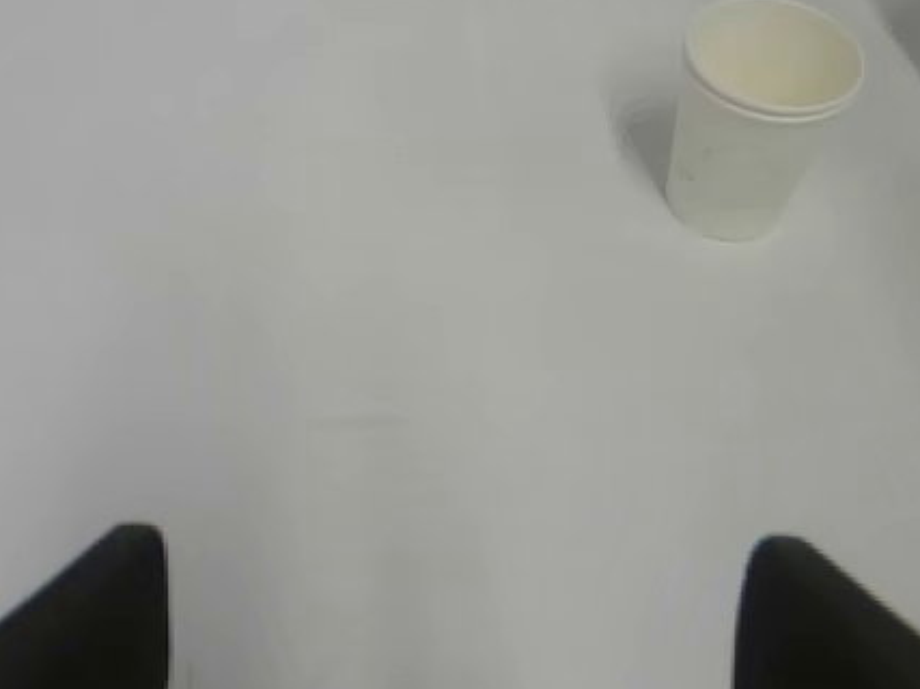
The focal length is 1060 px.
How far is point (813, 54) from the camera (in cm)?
44.5
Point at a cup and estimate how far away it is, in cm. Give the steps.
Position in the image: (772, 67)
Endpoints: (678, 110), (828, 129)
Size in pixels = sqrt((828 - 678)^2 + (129 - 110)^2) = 151 px
True size: about 5.9 cm
Distance = focal length * true size / size in pixels = 1060 * 5.9 / 151 = 41.4 cm
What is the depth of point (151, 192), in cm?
48.0
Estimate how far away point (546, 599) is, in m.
0.363
